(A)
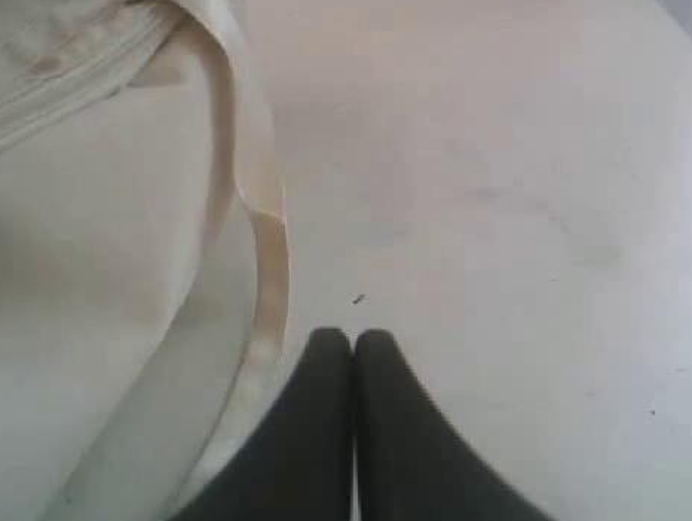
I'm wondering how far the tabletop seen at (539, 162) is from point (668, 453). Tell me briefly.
My estimate is 7.8 inches.
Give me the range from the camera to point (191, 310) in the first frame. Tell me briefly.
About 13.6 inches from the camera.
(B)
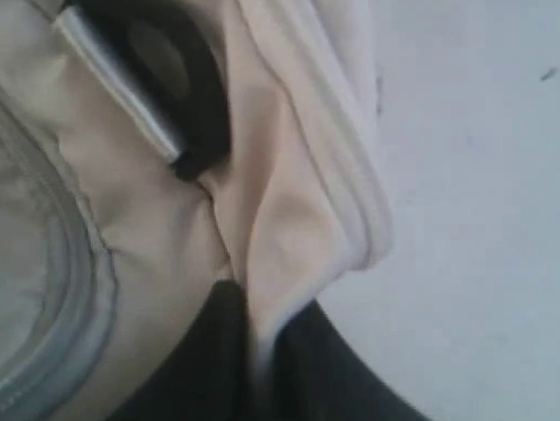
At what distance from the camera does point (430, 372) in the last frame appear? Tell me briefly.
Approximately 10.2 inches.
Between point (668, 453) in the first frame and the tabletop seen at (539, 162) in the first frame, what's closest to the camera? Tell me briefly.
That would be point (668, 453) in the first frame.
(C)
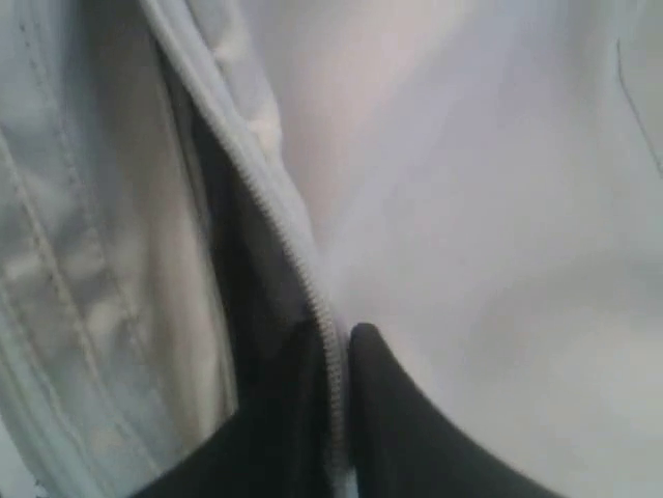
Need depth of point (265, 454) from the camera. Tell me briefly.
That's 2.7 inches.
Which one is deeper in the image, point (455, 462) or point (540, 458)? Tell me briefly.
Point (540, 458) is further.
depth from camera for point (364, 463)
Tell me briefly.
Its depth is about 3.4 inches.
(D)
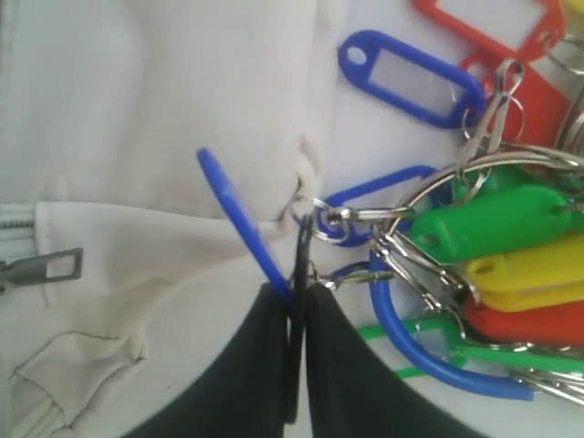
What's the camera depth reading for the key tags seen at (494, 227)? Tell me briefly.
It's 5.5 inches away.
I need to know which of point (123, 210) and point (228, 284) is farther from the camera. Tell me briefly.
Point (228, 284) sits farther back.
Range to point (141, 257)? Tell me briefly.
Point (141, 257) sits about 6.0 inches away.
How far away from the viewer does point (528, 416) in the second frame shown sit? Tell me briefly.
That's 10.0 inches.
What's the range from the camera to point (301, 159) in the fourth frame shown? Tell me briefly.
It's roughly 5.8 inches from the lens.
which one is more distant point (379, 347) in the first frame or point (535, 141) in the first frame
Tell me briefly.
Point (535, 141) in the first frame lies farther out.
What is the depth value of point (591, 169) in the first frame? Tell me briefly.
Point (591, 169) in the first frame sits about 17.0 inches away.
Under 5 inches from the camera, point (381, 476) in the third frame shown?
yes
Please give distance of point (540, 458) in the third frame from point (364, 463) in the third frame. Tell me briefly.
Looks like 5.1 inches.
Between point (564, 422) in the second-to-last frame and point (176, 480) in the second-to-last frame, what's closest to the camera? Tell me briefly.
point (176, 480) in the second-to-last frame
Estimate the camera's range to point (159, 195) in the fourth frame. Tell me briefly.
It's about 5.9 inches away.
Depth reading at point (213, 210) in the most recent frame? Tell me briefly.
5.9 inches, roughly.
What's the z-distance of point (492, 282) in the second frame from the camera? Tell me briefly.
Its depth is about 9.9 inches.
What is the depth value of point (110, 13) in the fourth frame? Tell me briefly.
Looks like 5.2 inches.
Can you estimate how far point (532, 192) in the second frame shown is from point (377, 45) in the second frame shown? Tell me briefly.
It comes to 3.7 inches.
